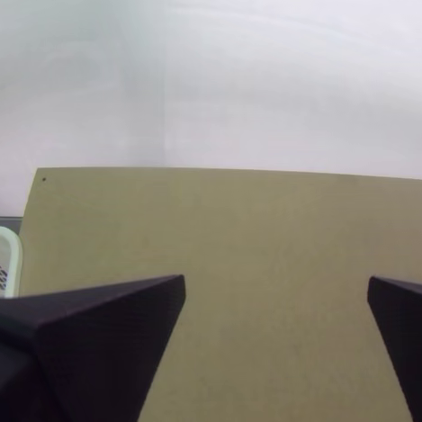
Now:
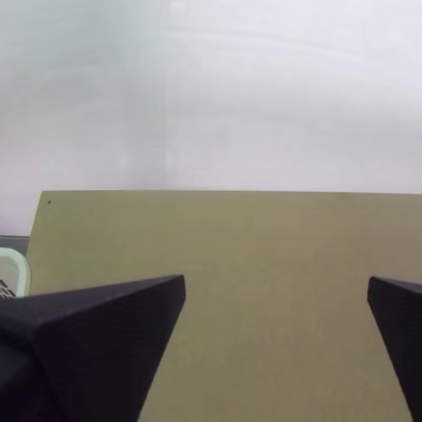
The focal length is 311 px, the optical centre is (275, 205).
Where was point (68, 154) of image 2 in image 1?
[65, 132]
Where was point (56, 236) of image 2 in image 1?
[50, 215]
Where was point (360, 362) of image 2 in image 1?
[358, 349]
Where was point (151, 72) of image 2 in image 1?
[151, 49]
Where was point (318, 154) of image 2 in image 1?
[319, 136]
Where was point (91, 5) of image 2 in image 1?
out of view
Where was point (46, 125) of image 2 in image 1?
[43, 103]
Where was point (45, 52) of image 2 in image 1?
[43, 29]
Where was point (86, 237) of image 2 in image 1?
[81, 217]
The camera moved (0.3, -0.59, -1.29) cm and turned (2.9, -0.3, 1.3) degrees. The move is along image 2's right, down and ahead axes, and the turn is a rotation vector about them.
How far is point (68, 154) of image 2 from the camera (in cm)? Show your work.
Same point in image 1: (65, 132)
Lens distortion: too large to triangulate
Depth ≈ 57.8 cm
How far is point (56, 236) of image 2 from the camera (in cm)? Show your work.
Same point in image 1: (50, 215)
Lens distortion: too large to triangulate
Depth ≈ 42.1 cm
